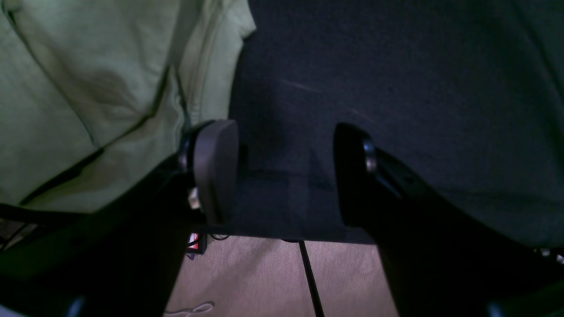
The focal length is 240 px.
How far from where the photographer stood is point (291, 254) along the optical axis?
98.3 cm

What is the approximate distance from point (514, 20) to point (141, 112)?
0.28 metres

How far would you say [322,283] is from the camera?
3.275ft

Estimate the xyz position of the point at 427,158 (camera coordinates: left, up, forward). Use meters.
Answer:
(-0.118, 0.000, 0.195)

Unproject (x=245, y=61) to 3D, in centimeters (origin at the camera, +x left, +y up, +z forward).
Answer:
(2.6, 6.9, 17.1)

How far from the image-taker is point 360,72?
0.586 ft

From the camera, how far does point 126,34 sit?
0.507 feet

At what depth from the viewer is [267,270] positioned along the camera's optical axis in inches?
38.99

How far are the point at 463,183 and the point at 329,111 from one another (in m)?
0.13

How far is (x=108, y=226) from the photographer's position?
0.191 feet

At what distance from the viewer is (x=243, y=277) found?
99.1 cm

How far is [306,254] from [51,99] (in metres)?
0.95

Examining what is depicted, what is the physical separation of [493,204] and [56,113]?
34.7 cm

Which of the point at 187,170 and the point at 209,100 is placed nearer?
the point at 187,170

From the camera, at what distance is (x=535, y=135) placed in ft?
0.65

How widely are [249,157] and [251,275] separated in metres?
0.94

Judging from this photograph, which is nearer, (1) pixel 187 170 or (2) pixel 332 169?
(1) pixel 187 170

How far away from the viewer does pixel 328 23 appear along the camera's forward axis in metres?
0.17

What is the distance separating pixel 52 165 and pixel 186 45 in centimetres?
12.5

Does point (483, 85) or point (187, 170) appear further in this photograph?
point (483, 85)

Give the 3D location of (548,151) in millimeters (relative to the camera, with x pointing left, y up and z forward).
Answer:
(-227, 7, 203)
